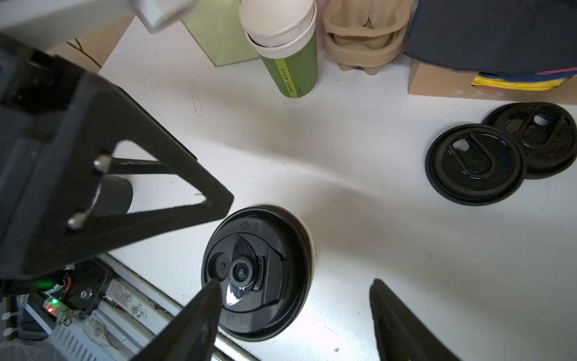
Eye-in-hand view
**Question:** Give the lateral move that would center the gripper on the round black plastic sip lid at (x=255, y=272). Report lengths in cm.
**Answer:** 2.6 left

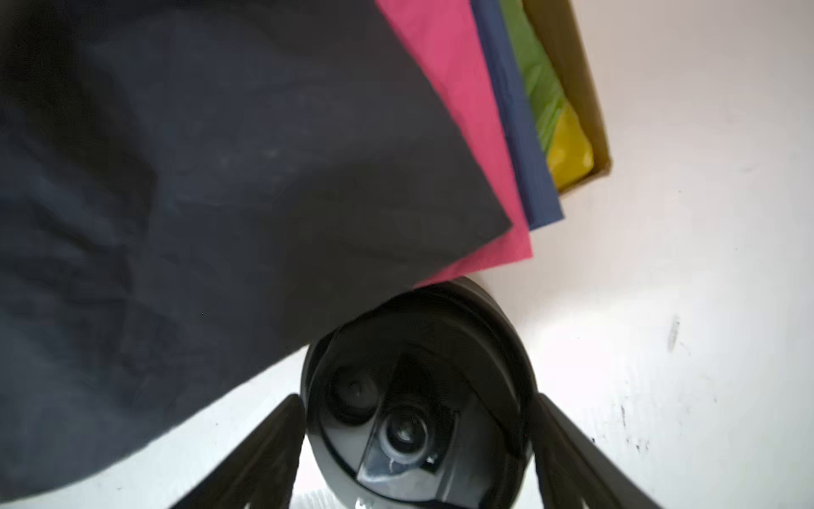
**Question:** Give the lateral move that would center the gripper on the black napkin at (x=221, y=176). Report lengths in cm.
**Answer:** 4.4 left

